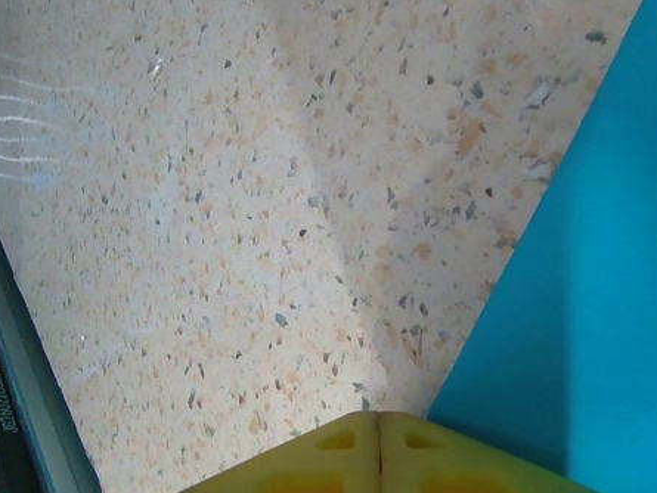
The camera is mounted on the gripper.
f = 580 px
Input: camera to the surface at [211, 307] distance pls
[centimetres]
Output: 15.0cm.
Input: camera to the surface at [405, 8] distance pls
[centimetres]
Output: 9.9cm.
Input: camera to the surface at [216, 354] distance pls
[centimetres]
Output: 14.8cm.
Input: camera to the surface at [513, 36] distance pls
[centimetres]
Output: 8.2cm.
Input: camera to the surface at [424, 142] distance pls
[centimetres]
Output: 9.6cm.
Input: camera to the surface at [83, 68] distance pls
[centimetres]
Output: 23.1cm.
Input: Estimate depth: the surface at [442, 140]. [centimetres]
Output: 9.3cm.
Input: Please give distance of the surface at [513, 36] from the surface at [405, 8]. [centimetres]
Output: 2.4cm.
